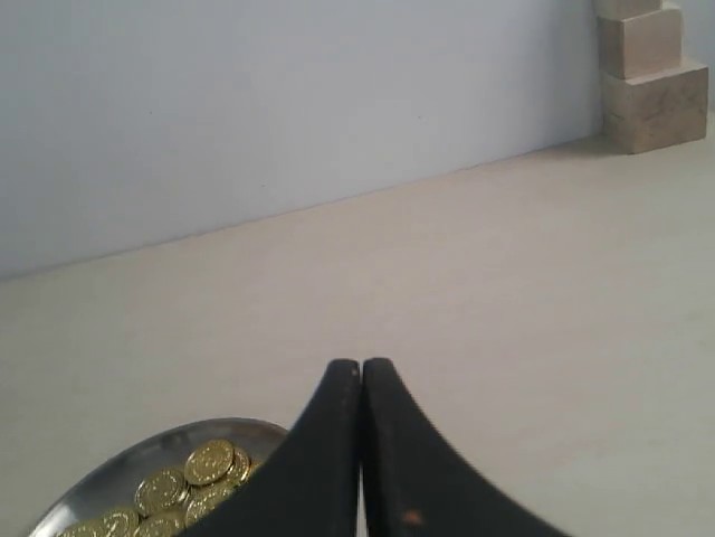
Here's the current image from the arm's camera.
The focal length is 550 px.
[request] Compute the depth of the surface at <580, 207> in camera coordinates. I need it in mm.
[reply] 561 mm
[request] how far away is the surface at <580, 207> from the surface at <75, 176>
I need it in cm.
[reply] 57.1 cm
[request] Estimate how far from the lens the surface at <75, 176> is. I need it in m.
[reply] 0.660 m
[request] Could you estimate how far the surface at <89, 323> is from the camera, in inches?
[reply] 23.0 in
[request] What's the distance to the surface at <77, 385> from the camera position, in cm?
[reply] 49.5 cm
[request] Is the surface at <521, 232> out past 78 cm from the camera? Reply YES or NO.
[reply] NO
